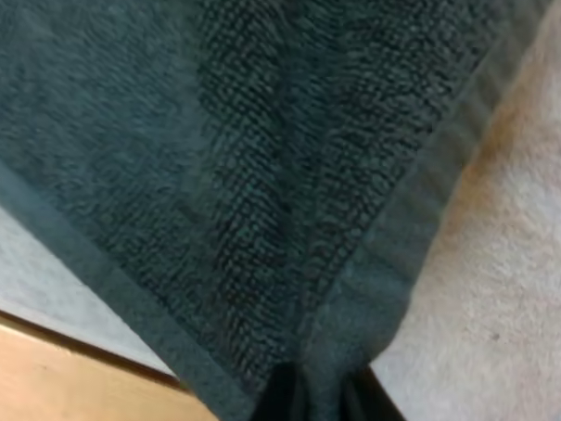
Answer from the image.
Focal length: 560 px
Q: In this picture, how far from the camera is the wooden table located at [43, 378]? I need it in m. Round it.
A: 0.24 m
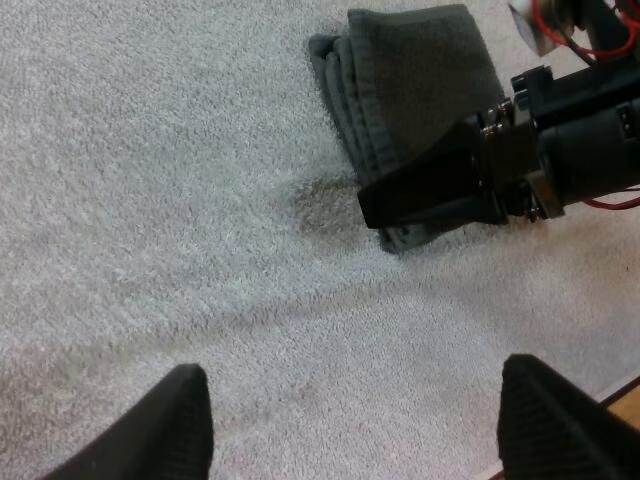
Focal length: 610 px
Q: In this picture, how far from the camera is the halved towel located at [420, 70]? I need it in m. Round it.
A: 0.41 m
